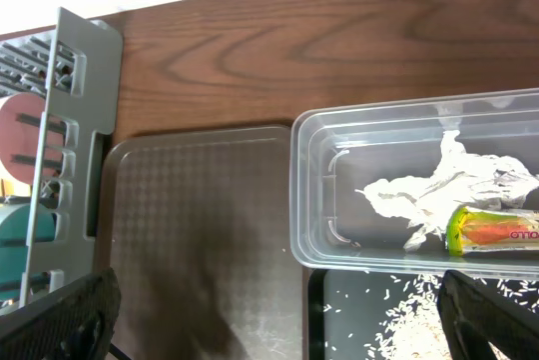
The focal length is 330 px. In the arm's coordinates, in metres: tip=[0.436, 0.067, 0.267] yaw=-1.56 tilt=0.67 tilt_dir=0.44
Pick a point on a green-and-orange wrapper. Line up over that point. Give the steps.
Green-and-orange wrapper: pixel (482, 231)
Where the gripper would land: (344, 257)
Gap right in the picture ≈ 0.116 m
Gap up in the picture ≈ 0.021 m
Picture right, in the arm's axes = (cos(yaw), sin(yaw)) = (cos(-1.56), sin(-1.56)) = (0.011, -1.000)
Picture up, in the arm's axes = (-sin(yaw), cos(yaw)) = (1.000, 0.011)
Move = gap right * picture right + gap up * picture up = 0.116 * (0.011, -1.000) + 0.021 * (1.000, 0.011) = (0.022, -0.116) m
Target = tip + move = (0.436, 0.067) + (0.022, -0.116) = (0.458, -0.049) m
Distance to move = sqrt(0.022^2 + (-0.116)^2) = 0.118 m
Already lined up (within 0.02 m)? 0.118 >= 0.02, so no
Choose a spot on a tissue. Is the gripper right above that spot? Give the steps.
Tissue: pixel (482, 181)
Where the gripper would land: (344, 257)
Gap right in the picture ≈ 0.121 m
Gap up in the picture ≈ 0.067 m
Picture right, in the arm's axes = (cos(yaw), sin(yaw)) = (cos(-1.56), sin(-1.56)) = (0.011, -1.000)
Picture up, in the arm's axes = (-sin(yaw), cos(yaw)) = (1.000, 0.011)
Move = gap right * picture right + gap up * picture up = 0.121 * (0.011, -1.000) + 0.067 * (1.000, 0.011) = (0.068, -0.120) m
Target = tip + move = (0.436, 0.067) + (0.068, -0.120) = (0.504, -0.053) m
Distance to move = sqrt(0.068^2 + (-0.120)^2) = 0.138 m
Lined up (within 0.02 m)? 0.138 >= 0.02, so no
